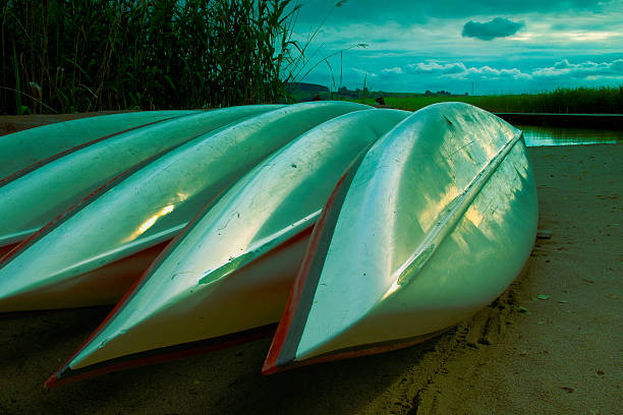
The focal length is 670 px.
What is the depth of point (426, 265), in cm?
241.0
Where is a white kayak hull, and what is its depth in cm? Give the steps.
Location: (233, 253)
Edge pixels: (50, 381), (389, 110)
Apparent span = √((389 − 50)² + (381 − 110)²) = 434 px
Actual span ≈ 170.0 cm
Distance from the camera = focal length × actual span / apparent span = 670 × 170.0 / 434 = 262.4 cm
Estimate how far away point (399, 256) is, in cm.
238.3
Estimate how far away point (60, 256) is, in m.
2.73
